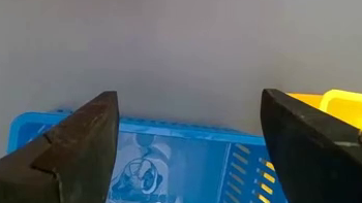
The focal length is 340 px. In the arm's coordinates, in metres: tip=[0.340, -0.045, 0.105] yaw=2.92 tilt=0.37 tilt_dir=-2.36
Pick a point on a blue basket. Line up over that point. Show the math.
Blue basket: pixel (149, 163)
Going straight down, the gripper lands at: (139, 72)
Error right in the picture ≈ 0.008 m
Error up in the picture ≈ -0.062 m
Picture right, in the arm's axes = (cos(yaw), sin(yaw)) = (cos(2.92), sin(2.92)) = (-0.976, 0.220)
Picture up, in the arm's axes = (-sin(yaw), cos(yaw)) = (-0.220, -0.976)
Move = error right × picture right + error up × picture up = 0.008 × (-0.976, 0.220) + (-0.062) × (-0.220, -0.976) = (0.006, 0.062) m
Target = tip + move = (0.340, -0.045) + (0.006, 0.062) = (0.346, 0.017) m
Distance to move = √(0.006² + 0.062²) = 0.062 m
Already lined up (within 0.02 m)? 0.062 ≥ 0.02, so no
